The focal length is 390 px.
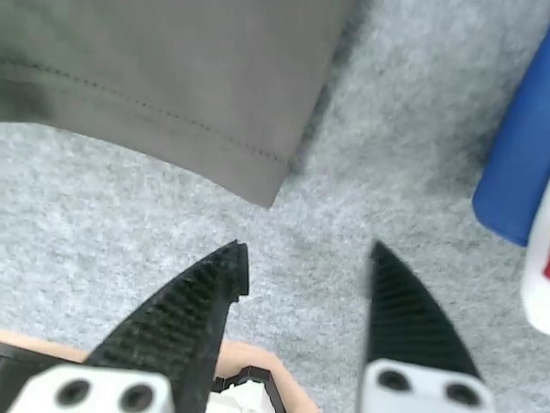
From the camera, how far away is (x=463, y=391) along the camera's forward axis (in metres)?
0.07

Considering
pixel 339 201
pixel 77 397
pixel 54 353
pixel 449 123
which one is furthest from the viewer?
pixel 54 353

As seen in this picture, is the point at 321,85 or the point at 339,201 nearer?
the point at 321,85

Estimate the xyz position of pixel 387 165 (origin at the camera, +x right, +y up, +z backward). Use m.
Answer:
(0.041, 0.013, -0.135)

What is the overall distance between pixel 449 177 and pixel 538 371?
140 millimetres

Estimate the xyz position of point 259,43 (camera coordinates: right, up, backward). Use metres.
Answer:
(-0.003, 0.046, -0.114)

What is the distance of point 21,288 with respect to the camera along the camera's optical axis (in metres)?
0.20

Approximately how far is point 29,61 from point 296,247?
0.12m

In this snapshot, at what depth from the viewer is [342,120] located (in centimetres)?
12.6

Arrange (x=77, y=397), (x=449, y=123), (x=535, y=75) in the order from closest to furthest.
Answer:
(x=77, y=397) < (x=535, y=75) < (x=449, y=123)

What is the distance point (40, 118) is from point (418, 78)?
0.414 feet

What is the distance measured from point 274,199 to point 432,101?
0.06m

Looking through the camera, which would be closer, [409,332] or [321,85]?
[409,332]

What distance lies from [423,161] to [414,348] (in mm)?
69

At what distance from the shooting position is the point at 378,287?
10.5 cm

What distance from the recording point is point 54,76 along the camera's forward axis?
127mm

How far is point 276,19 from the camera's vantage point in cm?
10.9

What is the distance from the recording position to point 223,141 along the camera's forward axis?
13.5cm

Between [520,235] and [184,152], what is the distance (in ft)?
0.36

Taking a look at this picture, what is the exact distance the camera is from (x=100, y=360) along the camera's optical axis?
0.08 meters

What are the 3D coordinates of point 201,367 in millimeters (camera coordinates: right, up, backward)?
(-15, -37, -88)

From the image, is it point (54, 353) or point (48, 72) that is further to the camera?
point (54, 353)

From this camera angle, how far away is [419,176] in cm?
13.6
